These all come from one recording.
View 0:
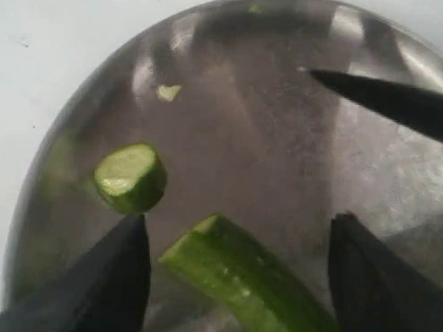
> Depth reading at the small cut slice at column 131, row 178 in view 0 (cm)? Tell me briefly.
17.4cm or so.
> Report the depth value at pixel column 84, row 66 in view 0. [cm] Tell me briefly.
Pixel column 84, row 66 in view 0 sits about 19.5cm away.
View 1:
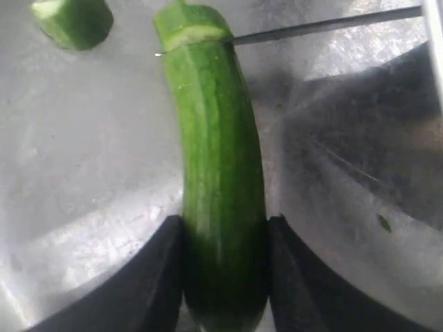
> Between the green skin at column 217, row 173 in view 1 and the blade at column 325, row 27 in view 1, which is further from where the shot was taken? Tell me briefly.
That's the blade.
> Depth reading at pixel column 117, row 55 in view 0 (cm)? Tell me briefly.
19.6cm from the camera.
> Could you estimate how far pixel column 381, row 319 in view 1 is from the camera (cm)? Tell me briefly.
Estimated at 6.2cm.
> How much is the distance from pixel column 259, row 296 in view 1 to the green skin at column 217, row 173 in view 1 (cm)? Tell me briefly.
About 3.9cm, straight-line.
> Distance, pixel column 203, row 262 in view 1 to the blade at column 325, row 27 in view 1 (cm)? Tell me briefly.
Roughly 11.7cm.
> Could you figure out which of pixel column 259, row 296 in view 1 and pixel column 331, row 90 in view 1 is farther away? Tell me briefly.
Farther: pixel column 331, row 90 in view 1
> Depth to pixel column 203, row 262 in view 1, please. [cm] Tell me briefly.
About 10.1cm.
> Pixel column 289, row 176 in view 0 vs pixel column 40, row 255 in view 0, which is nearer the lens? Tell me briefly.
Pixel column 40, row 255 in view 0 is nearer.
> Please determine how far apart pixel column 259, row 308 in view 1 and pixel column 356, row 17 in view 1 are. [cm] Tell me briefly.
I get 13.3cm.
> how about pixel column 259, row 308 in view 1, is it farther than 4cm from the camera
yes
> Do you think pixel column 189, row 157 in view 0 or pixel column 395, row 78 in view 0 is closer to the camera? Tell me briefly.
Looks like pixel column 189, row 157 in view 0.
